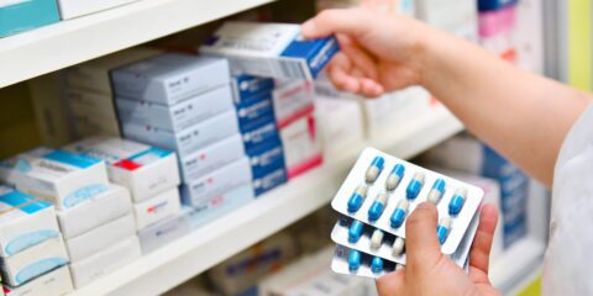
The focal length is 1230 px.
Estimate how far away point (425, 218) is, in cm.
83.6
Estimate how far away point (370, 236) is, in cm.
87.8
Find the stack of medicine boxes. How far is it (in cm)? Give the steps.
Location: (188, 126)
Opposite edges: (148, 59), (237, 206)
Size in pixels = sqrt((237 - 148)^2 + (206 - 59)^2) = 172 px
True size: about 13.9 cm
Depth = focal length * true size / size in pixels = 1230 * 13.9 / 172 = 99.4 cm
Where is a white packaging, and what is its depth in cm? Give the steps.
Location: (271, 49)
Opposite edges: (206, 41), (331, 57)
Size in pixels = sqrt((331 - 206)^2 + (57 - 41)^2) = 126 px
True size: about 10.3 cm
Depth = focal length * true size / size in pixels = 1230 * 10.3 / 126 = 100.5 cm
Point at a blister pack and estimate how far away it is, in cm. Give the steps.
Location: (391, 209)
Opposite edges: (336, 223), (481, 201)
Size in pixels = sqrt((481 - 336)^2 + (223 - 201)^2) = 147 px
True size: about 10.4 cm
Depth = focal length * true size / size in pixels = 1230 * 10.4 / 147 = 87.0 cm
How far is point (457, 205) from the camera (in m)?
0.87
